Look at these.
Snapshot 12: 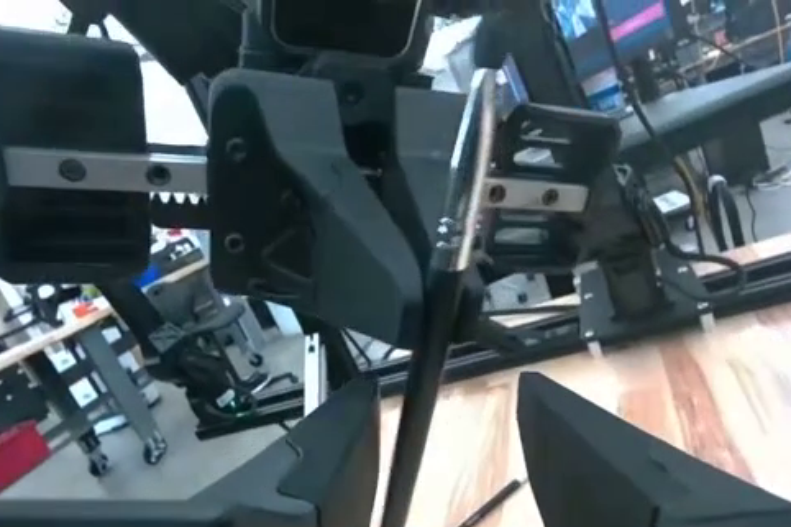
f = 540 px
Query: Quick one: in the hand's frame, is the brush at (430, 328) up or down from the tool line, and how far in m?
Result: up by 0.016
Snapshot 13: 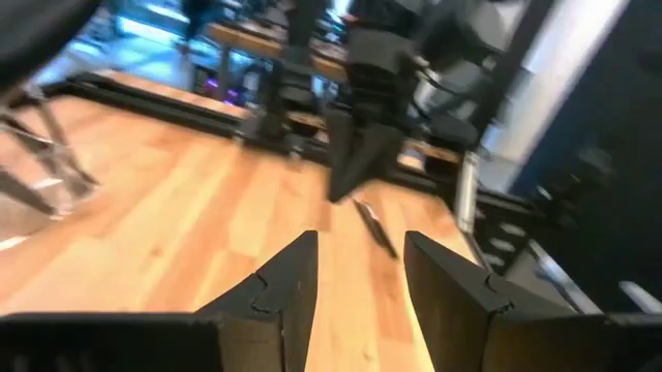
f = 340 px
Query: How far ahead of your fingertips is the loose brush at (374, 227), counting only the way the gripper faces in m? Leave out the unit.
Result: 0.360
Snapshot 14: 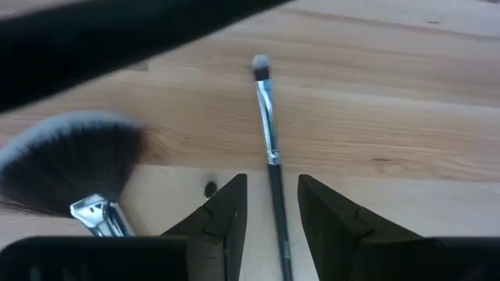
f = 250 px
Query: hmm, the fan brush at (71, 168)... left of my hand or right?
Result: left
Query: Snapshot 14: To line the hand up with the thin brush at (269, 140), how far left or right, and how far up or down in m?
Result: left by 0.001, then up by 0.013
